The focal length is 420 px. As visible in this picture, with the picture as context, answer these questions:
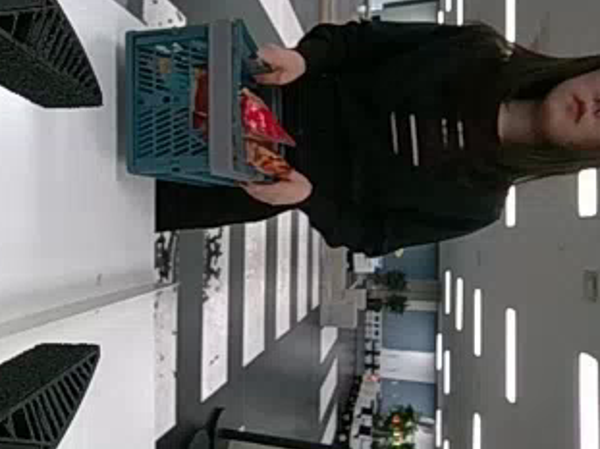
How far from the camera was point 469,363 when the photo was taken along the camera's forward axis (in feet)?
29.175

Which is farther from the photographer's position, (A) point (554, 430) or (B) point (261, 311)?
(A) point (554, 430)

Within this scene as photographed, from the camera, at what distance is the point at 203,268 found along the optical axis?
2.541 meters

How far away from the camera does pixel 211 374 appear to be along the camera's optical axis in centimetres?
265.8

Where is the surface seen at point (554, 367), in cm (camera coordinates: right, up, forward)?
(256.2, -145.0, 449.1)

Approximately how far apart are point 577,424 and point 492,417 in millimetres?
3202

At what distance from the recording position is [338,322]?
21.947 feet

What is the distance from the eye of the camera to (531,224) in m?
5.278

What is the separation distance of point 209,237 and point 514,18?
18.948ft

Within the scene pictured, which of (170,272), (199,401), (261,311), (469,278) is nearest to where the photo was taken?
(170,272)

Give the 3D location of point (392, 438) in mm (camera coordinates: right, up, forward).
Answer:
(2100, -4927, 9814)

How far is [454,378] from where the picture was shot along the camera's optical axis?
10.545 meters

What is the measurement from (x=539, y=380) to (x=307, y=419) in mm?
2838

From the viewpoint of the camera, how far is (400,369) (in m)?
14.424

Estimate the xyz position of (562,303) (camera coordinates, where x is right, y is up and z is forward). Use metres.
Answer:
(2.541, -0.773, 4.335)

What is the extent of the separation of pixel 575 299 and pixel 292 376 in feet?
9.596

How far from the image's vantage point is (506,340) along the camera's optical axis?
20.480 feet

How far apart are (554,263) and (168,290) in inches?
159.75

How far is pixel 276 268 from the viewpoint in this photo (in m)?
4.167

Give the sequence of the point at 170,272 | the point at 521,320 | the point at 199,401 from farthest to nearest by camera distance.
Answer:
1. the point at 521,320
2. the point at 199,401
3. the point at 170,272

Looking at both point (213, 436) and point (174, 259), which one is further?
point (213, 436)

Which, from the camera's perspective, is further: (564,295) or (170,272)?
(564,295)

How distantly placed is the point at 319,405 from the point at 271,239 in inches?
152.25
